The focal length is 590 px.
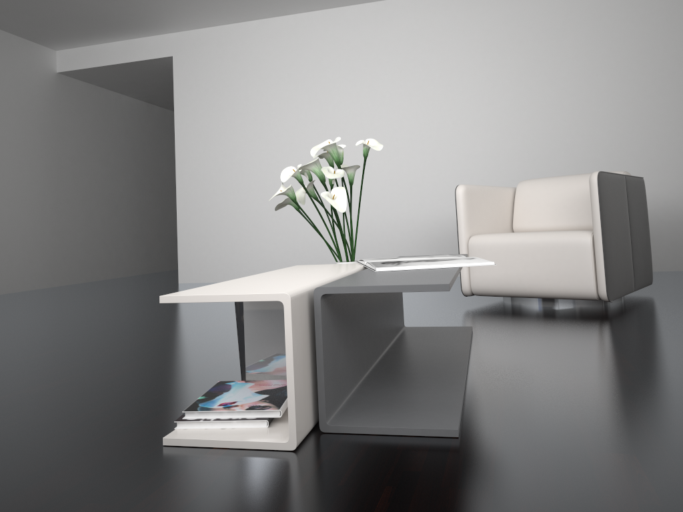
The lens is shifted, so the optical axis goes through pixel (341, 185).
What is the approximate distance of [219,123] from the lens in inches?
225

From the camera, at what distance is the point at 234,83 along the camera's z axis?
5.69 m

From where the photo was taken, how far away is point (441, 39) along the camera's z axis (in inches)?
203

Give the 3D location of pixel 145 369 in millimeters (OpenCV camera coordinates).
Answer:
(-665, 624, 1989)

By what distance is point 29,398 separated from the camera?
1.69m

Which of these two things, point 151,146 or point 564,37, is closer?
point 564,37

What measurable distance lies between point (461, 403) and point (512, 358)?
573 millimetres

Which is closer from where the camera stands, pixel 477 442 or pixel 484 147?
pixel 477 442

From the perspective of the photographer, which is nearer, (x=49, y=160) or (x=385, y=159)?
(x=385, y=159)

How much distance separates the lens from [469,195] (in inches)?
127

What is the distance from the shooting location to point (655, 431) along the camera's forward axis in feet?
3.93

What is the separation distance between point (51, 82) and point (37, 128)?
551 millimetres

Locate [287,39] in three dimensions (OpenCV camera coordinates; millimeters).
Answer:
(-509, -1382, 5562)

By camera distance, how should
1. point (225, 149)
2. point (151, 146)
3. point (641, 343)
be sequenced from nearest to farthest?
point (641, 343) < point (225, 149) < point (151, 146)

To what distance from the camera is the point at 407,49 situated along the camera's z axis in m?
5.24

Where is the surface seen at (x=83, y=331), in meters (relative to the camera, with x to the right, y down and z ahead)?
(-1.28, 0.72, 2.91)

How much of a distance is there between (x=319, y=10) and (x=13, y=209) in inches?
136

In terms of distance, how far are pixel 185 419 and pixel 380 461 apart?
469 millimetres

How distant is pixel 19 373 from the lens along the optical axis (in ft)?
6.63

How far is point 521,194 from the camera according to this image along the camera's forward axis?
142 inches

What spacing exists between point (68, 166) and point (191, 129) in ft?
5.28

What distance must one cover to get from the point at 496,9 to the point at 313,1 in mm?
1605

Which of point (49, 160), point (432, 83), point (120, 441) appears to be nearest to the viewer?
point (120, 441)
